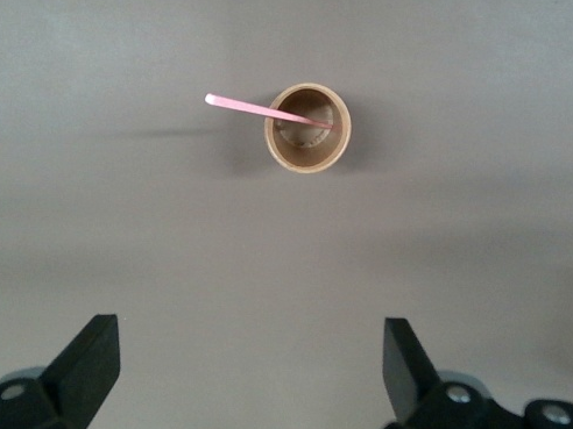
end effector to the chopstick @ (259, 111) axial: 25.3cm.
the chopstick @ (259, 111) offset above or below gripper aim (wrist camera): 7.8cm up.
